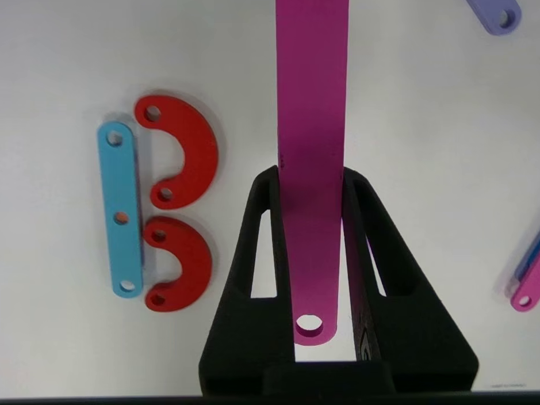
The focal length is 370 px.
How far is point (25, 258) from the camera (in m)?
0.252
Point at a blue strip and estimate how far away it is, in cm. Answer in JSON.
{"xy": [117, 155], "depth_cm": 21.8}
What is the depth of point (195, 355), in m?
0.289
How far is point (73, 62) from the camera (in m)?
0.211
